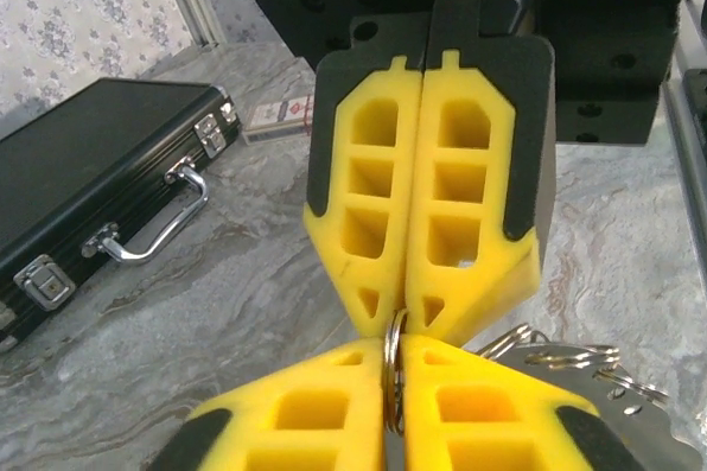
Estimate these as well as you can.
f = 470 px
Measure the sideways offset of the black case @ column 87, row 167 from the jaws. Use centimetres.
Close to 26.3 cm to the left.
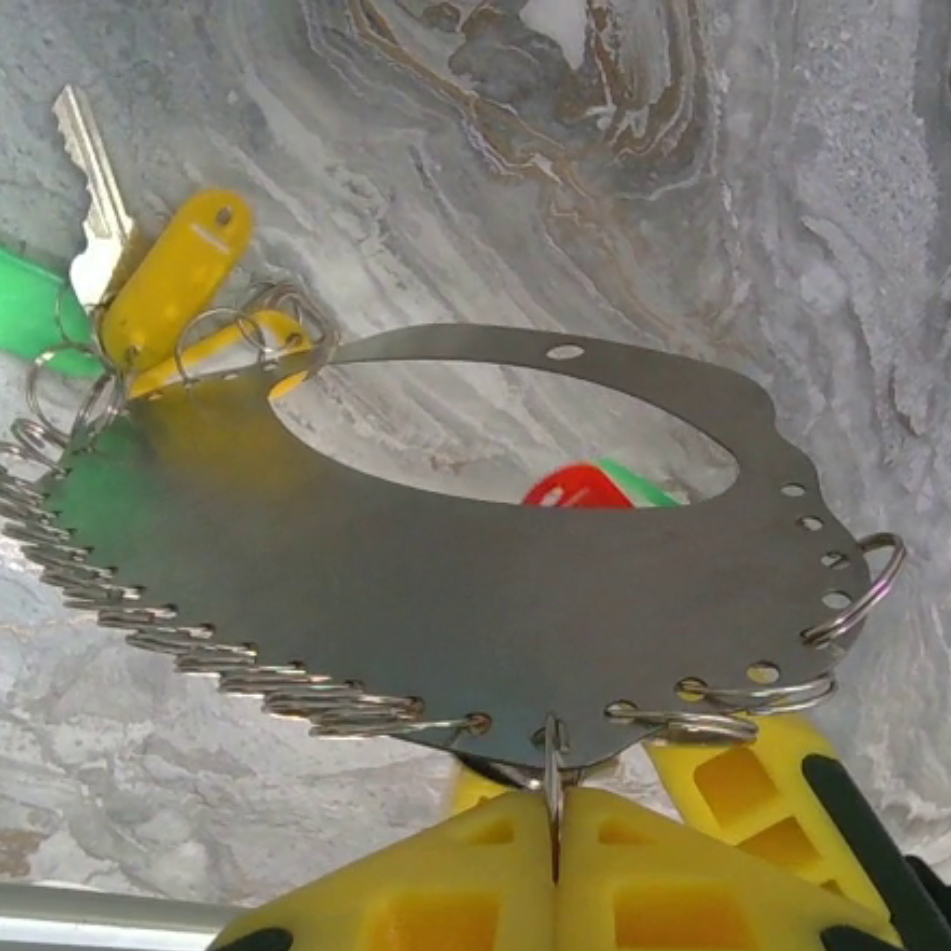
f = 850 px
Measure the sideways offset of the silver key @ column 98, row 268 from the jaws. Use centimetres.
Close to 10.5 cm to the left.
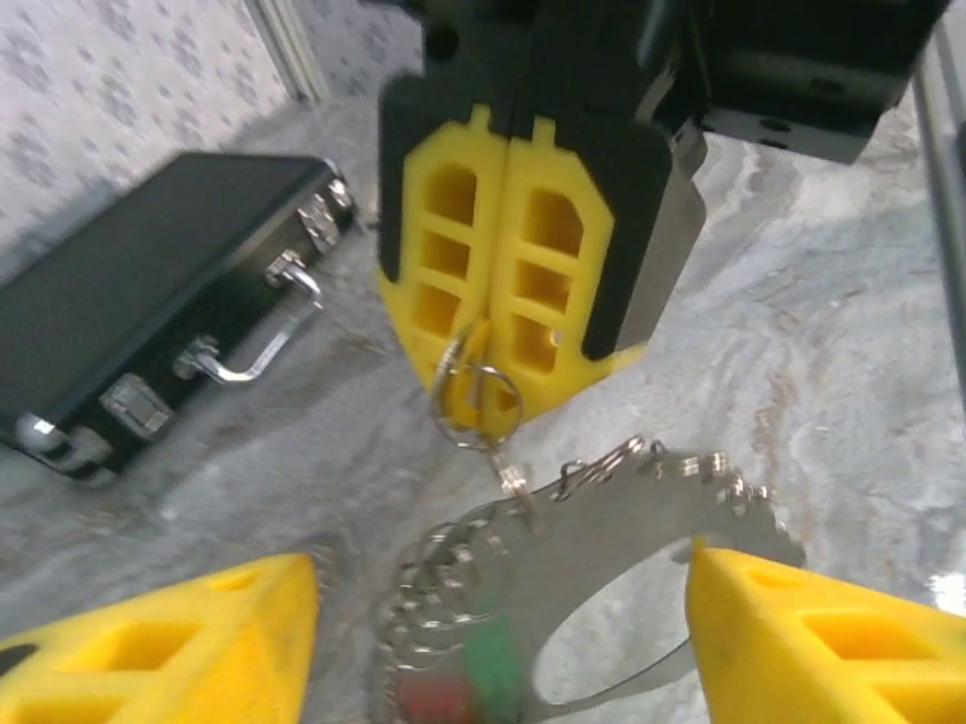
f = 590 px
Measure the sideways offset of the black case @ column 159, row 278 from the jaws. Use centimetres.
Close to 23.6 cm to the left.
